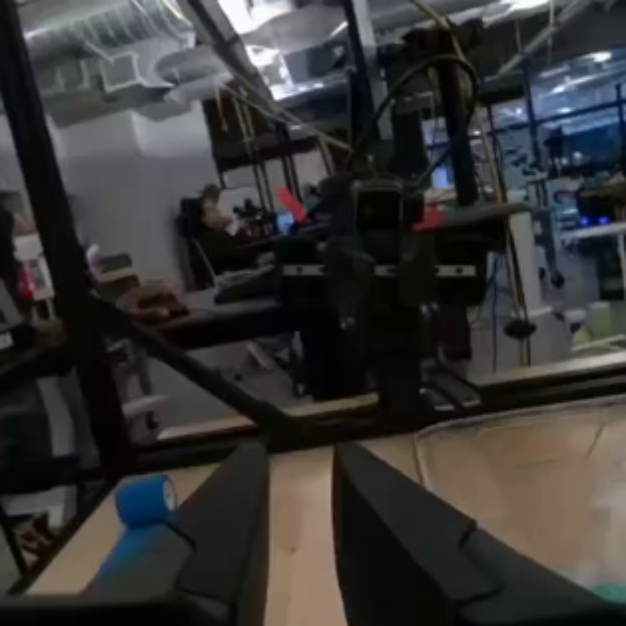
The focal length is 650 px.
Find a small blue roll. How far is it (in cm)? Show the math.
Pixel: (144, 495)
Edge pixels: (118, 508), (175, 494)
Size in pixels = √((175 − 118)² + (508 − 494)²) = 59 px
Real size ≈ 5.7 cm
Depth = focal length × real size / size in pixels = 650 × 5.7 / 59 = 62.8 cm
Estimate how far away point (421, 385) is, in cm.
75.0
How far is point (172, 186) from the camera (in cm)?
505.4
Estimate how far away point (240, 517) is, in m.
0.076
